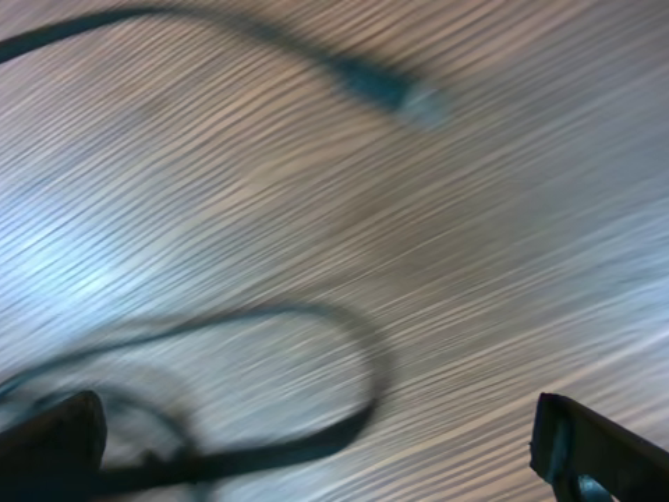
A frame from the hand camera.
The scene depth at the point at column 116, row 116 is 16.8 centimetres.
The range from the camera to the point at column 215, row 211 is 17.4 centimetres.
Measured point to point, the point at column 155, row 331 and the point at column 116, row 116 are 8.6 centimetres apart.
In camera coordinates, the point at column 226, row 388 has a depth of 18.9 centimetres.
The z-distance from the camera to the point at column 39, row 301 is 18.4 centimetres.
The estimated depth of the point at column 155, row 331 from the camera is 18.5 centimetres.
